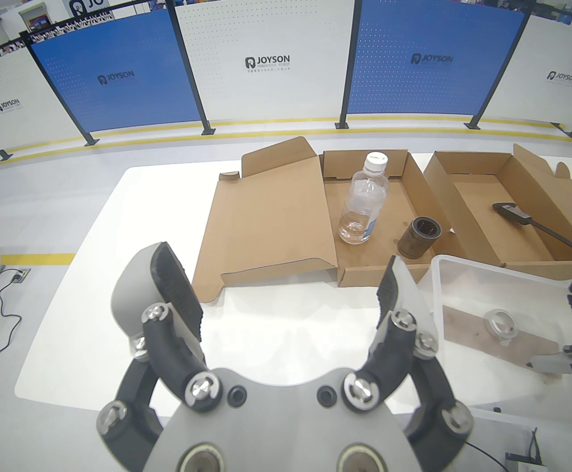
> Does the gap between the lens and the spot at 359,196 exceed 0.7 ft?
Yes.
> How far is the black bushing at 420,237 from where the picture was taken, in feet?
1.2 ft.
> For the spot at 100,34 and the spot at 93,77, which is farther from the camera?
The spot at 93,77.
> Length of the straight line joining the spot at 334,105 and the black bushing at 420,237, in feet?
7.6 ft.
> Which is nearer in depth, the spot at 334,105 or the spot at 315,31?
The spot at 315,31.
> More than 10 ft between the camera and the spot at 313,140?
No.
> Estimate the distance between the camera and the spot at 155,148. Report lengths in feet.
7.2 ft.
